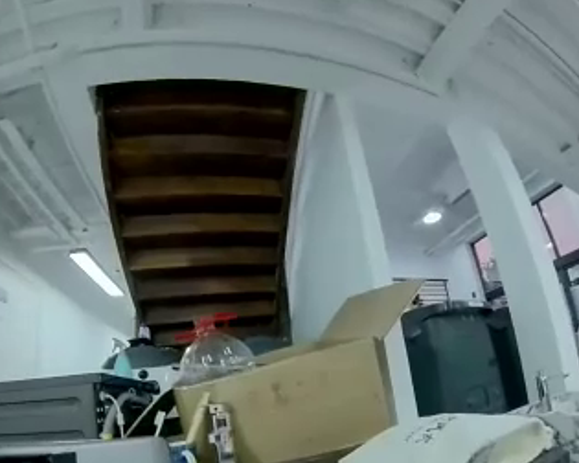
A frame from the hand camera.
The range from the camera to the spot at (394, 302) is 0.80 m.
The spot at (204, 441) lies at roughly 0.50 m from the camera.
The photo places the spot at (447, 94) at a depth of 1.71 m.
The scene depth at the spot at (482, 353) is 1.03 m.
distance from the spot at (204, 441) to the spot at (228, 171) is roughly 1.81 m
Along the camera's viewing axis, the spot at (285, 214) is 2.20 m out.
